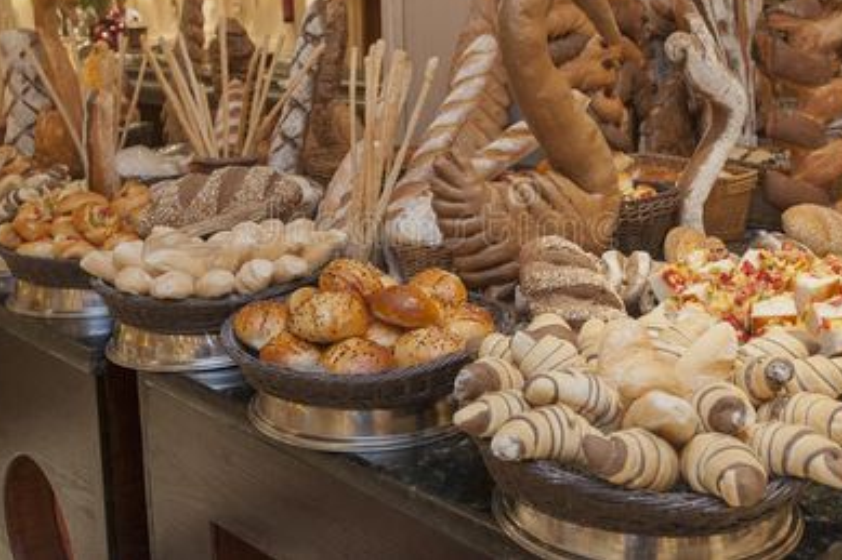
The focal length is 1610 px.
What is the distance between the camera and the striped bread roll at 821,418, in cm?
149.1 centimeters
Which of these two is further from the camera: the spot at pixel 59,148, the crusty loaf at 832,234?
The spot at pixel 59,148
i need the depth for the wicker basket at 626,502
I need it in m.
1.433 meters
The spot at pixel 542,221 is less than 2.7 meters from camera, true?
Yep
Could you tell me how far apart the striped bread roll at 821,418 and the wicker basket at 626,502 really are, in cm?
20.8 centimeters
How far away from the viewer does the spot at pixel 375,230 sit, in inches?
89.4 inches
